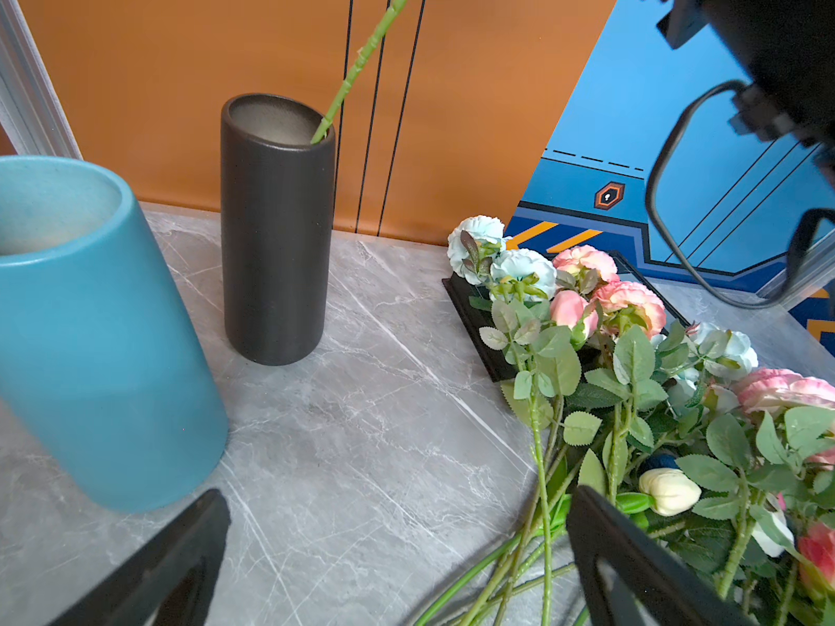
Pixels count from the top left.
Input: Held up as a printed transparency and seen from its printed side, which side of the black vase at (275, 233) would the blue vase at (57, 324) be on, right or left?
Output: left
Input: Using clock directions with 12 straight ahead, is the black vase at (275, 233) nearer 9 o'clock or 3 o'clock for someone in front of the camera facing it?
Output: 3 o'clock
